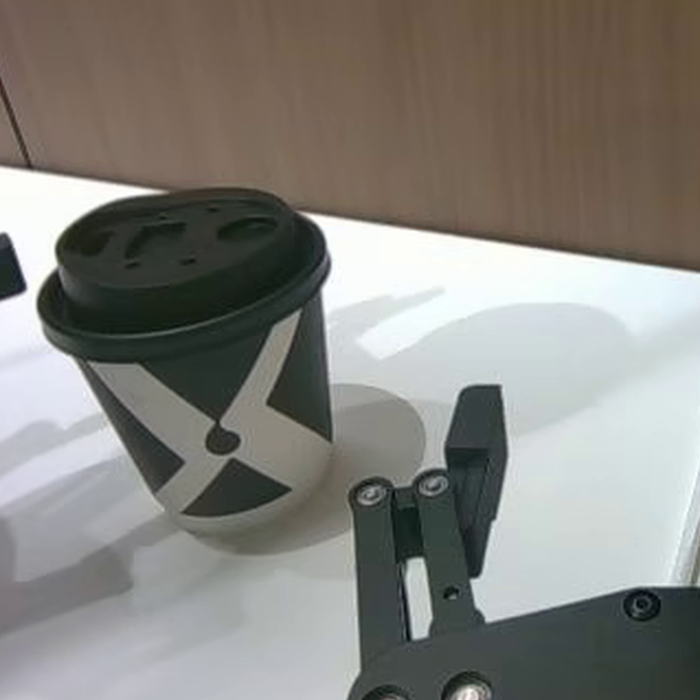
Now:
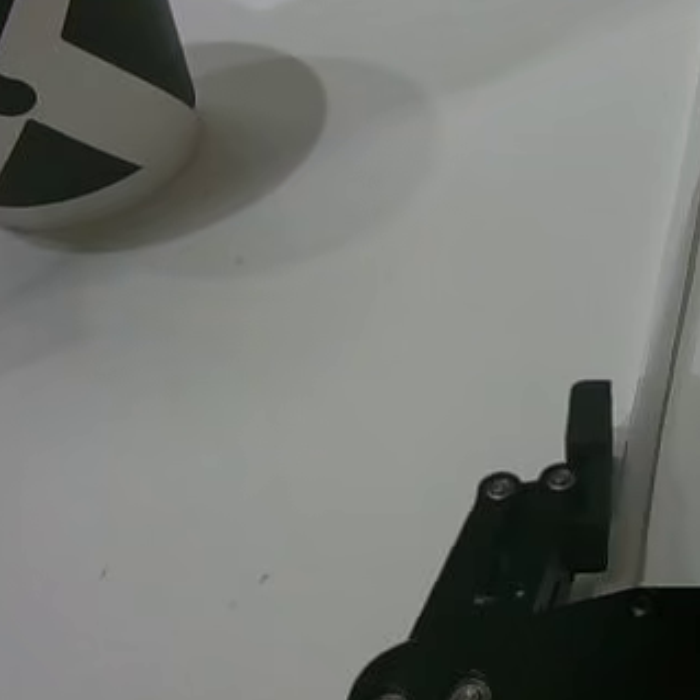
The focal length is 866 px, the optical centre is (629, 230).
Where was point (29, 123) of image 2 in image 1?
[231, 460]
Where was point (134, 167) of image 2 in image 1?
[288, 489]
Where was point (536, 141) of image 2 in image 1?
[580, 477]
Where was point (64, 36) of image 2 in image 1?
[268, 403]
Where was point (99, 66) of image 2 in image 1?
[282, 421]
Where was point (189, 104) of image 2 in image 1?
[330, 441]
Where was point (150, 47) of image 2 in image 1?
[314, 404]
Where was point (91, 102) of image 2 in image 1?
[272, 445]
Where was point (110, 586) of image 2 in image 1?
out of view
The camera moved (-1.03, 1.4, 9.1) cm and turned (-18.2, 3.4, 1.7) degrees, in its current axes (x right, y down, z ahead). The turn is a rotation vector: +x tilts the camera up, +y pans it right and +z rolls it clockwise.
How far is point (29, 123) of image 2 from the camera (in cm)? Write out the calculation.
Same point in image 1: (231, 460)
Lens distortion: too large to triangulate
Depth ≈ 19.6 cm
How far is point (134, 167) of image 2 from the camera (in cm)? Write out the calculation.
Same point in image 1: (288, 489)
Lens distortion: small
Corrected for the turn = (288, 489) rotated by (18.2, -3.4, -1.7) degrees = (247, 220)
Parallax in x = 247 − 134 = 113 px
Pixels from centre = 247 − 629 = -382 px
Depth = (focal length × move right − pixels from centre × move ahead) / parallax = (866 × (-1.03) − (-382) × 9.1) / 113 = (-891.98 − (-3476.2)) / 113 = 2584.22 / 113 = 22.9 cm
